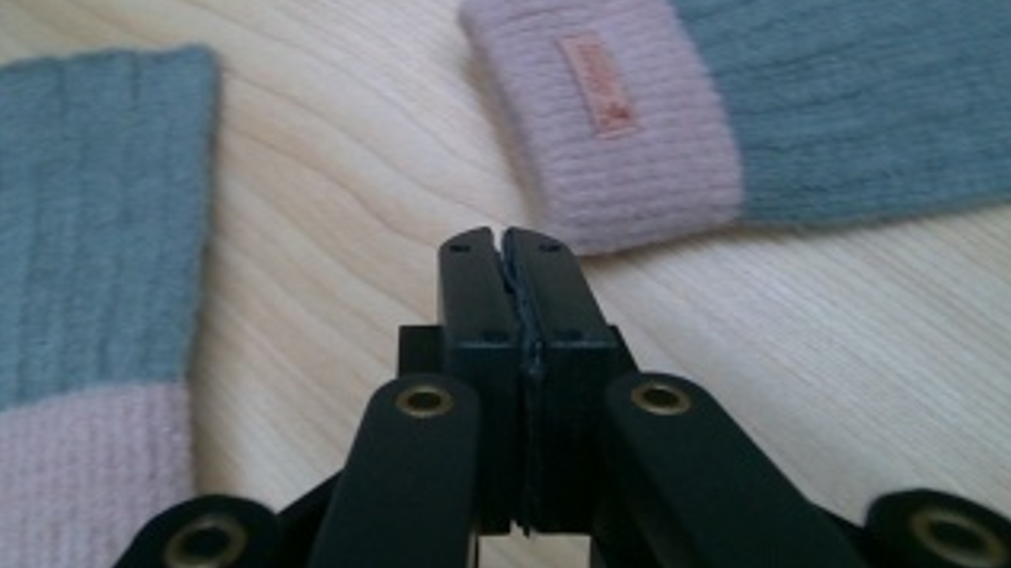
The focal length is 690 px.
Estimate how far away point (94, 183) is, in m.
0.187
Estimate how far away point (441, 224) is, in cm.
18.5
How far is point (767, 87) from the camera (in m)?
0.178
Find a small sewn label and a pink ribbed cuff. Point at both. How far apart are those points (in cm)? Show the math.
Small sewn label: pixel (582, 46), depth ≈ 18.2 cm
Pink ribbed cuff: pixel (610, 103), depth ≈ 17.5 cm
Offset across the image ≈ 1.7 cm
Depth offset = 18.2 − 17.5 = 0.7 cm
Total distance = √(offset across the image² + depth offset²) = √(1.7² + 0.7²) = 1.8 cm
